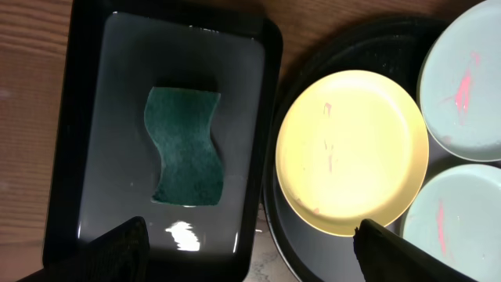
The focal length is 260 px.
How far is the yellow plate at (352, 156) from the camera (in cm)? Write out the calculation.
Real size: about 18.5 cm
Opposite edges: (277, 174), (426, 130)
Size in pixels = sqrt((426 - 277)^2 + (174 - 130)^2) = 155 px
Depth = focal length * real size / size in pixels = 260 * 18.5 / 155 = 31.0 cm
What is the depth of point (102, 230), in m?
0.26
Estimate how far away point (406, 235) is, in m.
0.31
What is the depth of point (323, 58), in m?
0.28
